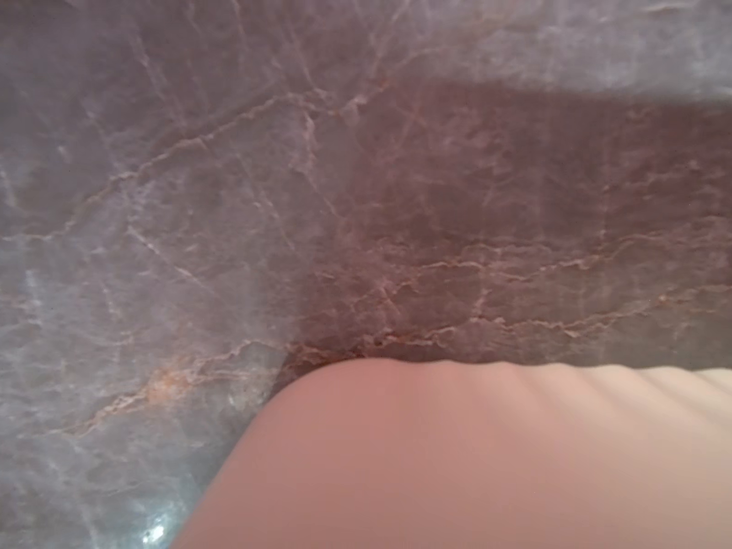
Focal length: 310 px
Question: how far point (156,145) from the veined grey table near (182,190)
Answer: Around 0.4 inches, point to point.

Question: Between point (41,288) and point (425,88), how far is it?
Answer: Straight line: 4.6 inches.

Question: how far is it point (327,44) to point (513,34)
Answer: About 1.7 inches apart.

